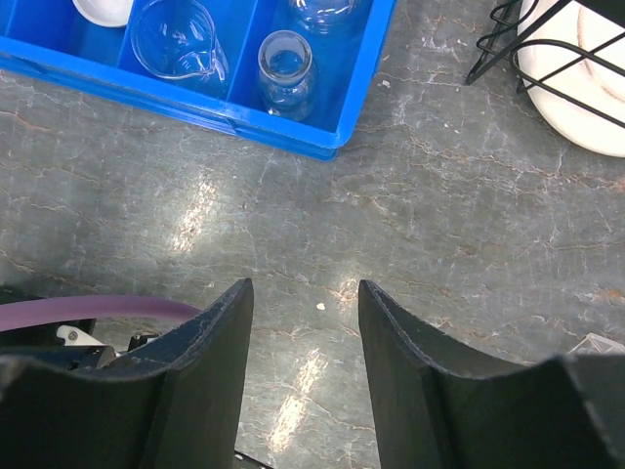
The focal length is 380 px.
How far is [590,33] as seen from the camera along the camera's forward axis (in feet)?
0.915

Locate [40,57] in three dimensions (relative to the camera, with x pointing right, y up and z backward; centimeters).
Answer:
(-17.6, 11.6, -24.7)

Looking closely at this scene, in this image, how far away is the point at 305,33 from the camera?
32.9 centimetres

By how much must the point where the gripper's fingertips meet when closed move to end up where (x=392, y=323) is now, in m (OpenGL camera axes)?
(0.023, -0.002, 0.051)

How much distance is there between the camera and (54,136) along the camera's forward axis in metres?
0.332

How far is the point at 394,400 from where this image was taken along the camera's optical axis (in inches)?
3.44

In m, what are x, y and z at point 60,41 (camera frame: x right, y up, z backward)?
(-0.214, 0.165, -0.323)

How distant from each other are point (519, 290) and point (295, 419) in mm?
230

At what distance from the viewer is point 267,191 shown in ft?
1.096

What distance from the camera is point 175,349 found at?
0.273ft

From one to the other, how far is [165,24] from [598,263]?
16.32 inches

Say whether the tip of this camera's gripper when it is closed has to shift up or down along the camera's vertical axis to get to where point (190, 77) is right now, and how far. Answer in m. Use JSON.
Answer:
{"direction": "up", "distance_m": 0.132}

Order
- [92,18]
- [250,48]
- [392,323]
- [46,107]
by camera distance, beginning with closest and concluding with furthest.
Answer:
[392,323] → [250,48] → [92,18] → [46,107]

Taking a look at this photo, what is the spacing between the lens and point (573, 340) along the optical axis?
338 millimetres

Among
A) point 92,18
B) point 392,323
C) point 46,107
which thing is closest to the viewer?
point 392,323

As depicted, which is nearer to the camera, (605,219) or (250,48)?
(250,48)

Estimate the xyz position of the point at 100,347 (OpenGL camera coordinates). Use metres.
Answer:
(-0.104, -0.055, -0.187)

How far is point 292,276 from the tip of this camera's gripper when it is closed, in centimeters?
18.8

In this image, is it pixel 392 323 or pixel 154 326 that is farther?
pixel 154 326

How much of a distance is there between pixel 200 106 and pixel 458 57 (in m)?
0.231

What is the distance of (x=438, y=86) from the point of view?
333mm

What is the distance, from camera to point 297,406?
0.338m

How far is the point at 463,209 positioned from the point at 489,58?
0.134 meters

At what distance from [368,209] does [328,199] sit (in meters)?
0.036

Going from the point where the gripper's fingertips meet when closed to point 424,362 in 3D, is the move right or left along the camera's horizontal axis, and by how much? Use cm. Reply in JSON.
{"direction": "right", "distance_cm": 2.3}

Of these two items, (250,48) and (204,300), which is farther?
(204,300)

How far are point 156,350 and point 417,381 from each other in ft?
0.179
